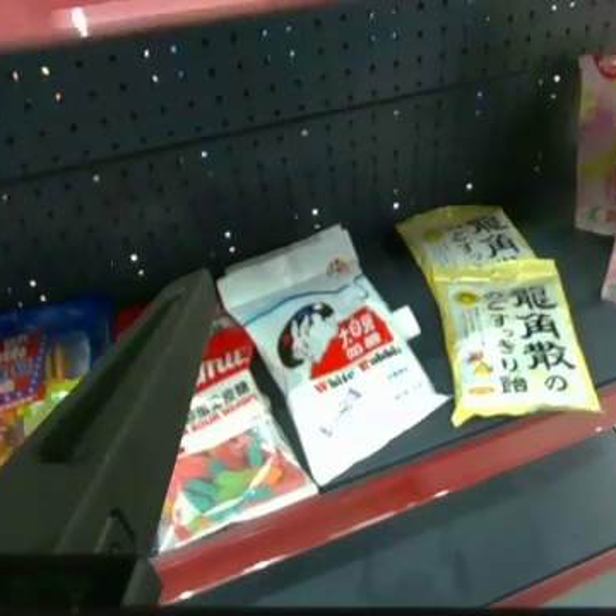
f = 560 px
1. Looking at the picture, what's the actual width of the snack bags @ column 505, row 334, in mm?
I'd put it at 125 millimeters.
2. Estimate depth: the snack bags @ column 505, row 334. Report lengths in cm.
Roughly 54.3 centimeters from the viewpoint.
